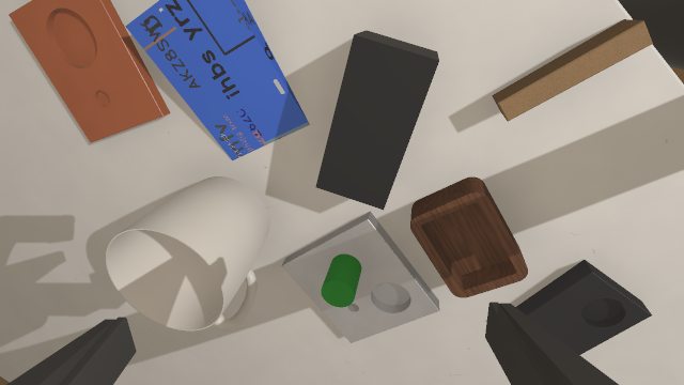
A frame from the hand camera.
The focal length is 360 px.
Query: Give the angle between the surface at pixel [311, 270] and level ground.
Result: 0°
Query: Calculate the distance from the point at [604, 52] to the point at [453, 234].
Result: 0.16m
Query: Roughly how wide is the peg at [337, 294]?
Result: 0.03m
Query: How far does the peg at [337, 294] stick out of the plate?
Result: 0.04m
